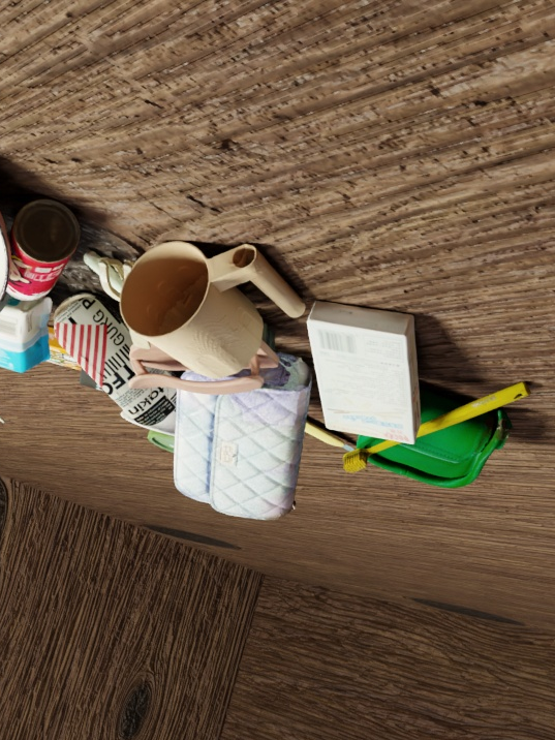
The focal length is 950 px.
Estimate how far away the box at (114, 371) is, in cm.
98.7
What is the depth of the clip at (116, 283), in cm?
85.4
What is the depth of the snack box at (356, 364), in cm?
82.8
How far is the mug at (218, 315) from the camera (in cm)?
78.0
